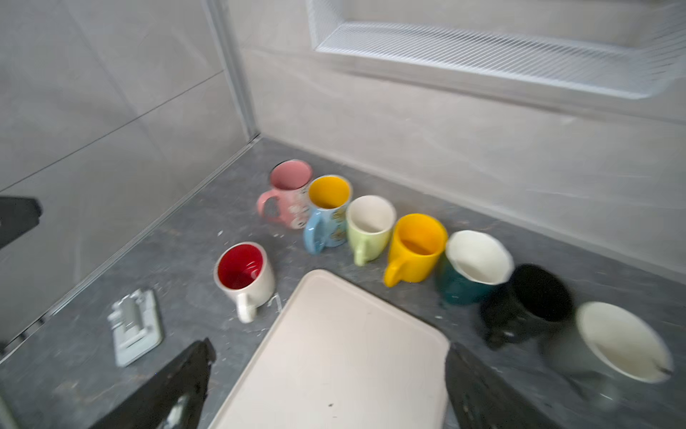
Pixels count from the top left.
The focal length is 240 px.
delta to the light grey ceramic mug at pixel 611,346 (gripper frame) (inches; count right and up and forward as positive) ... +14, -7, +5
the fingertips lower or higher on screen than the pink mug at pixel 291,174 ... lower
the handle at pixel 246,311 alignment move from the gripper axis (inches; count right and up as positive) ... -5, -8
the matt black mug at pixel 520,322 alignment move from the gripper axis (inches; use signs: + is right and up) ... +11, -7
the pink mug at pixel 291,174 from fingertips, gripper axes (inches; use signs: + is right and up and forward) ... -3, -3, +17
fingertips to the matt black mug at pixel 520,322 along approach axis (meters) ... 0.17
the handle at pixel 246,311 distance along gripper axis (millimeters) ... 216
